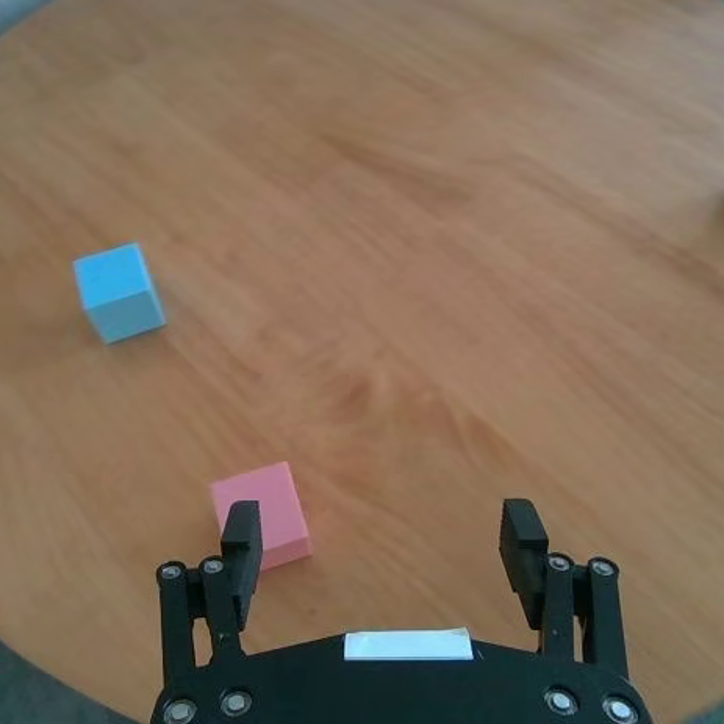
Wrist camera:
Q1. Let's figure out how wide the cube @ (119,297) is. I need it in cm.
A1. The physical width of the cube @ (119,297) comes out to 3.1 centimetres.

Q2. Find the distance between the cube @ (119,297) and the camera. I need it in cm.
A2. From the viewpoint of this photo, the cube @ (119,297) is 27.5 centimetres away.

